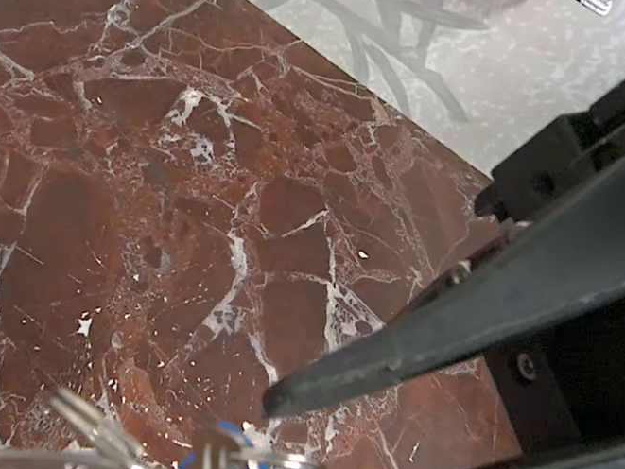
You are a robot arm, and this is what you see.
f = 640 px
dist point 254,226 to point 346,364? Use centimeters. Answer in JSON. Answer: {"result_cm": 40}
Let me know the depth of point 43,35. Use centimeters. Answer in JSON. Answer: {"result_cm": 52}
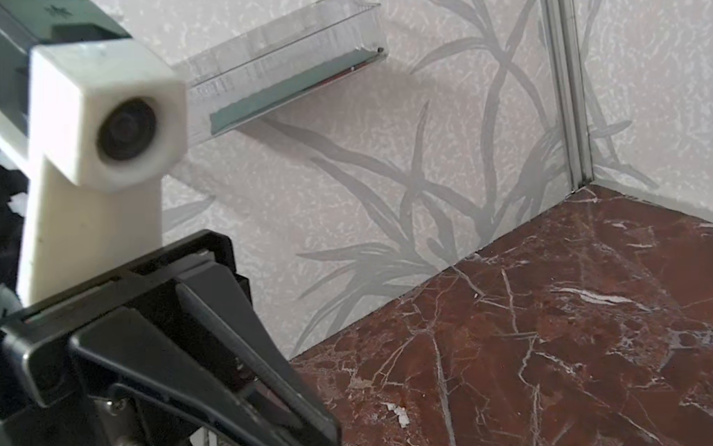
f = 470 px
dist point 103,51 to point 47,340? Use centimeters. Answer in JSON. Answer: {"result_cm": 8}
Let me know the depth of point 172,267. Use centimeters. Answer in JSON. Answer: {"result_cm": 18}
